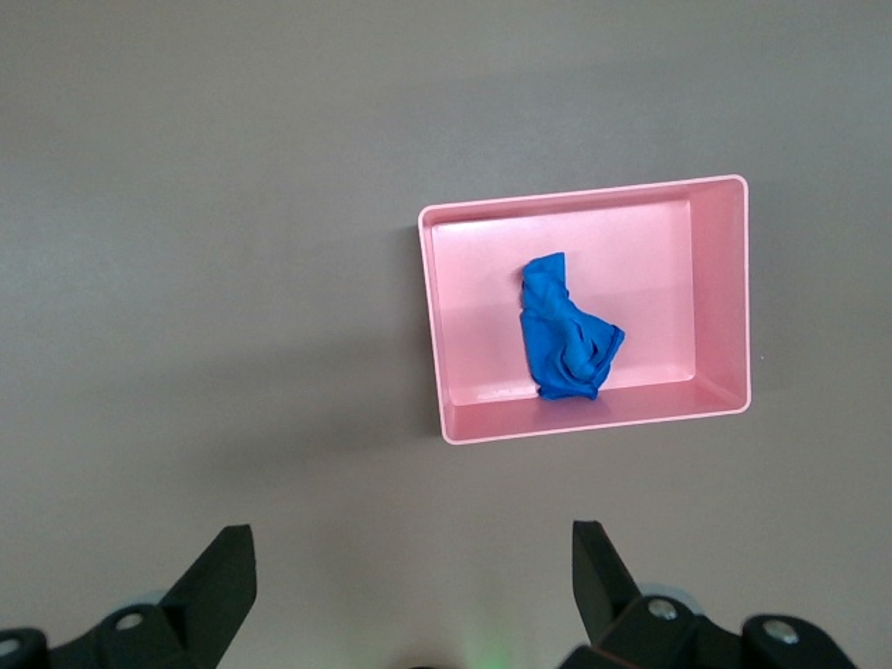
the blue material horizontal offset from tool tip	14.3 centimeters right
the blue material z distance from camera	56.3 centimeters
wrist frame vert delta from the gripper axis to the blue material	0.5 centimeters up
